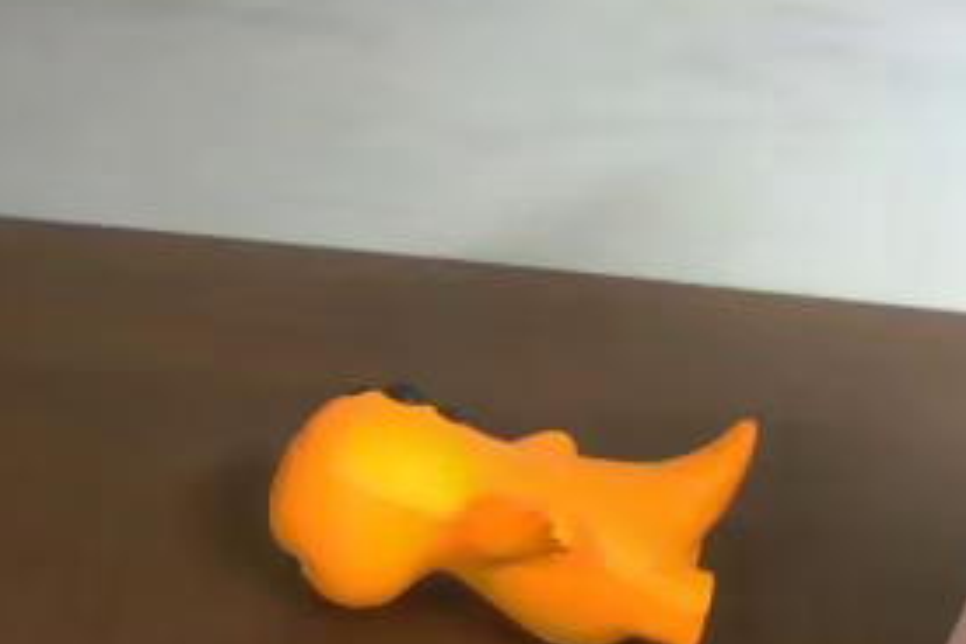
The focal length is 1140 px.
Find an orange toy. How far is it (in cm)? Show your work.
Position in the image: (565, 533)
Edge pixels: (275, 496), (703, 539)
Apparent size = sqrt((703 - 275)^2 + (539 - 496)^2) = 430 px
Actual size ≈ 12.9 cm
Distance from the camera = focal length * actual size / apparent size = 1140 * 12.9 / 430 = 34.2 cm
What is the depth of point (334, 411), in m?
0.34
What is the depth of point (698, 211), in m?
0.60
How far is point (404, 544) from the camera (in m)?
0.34
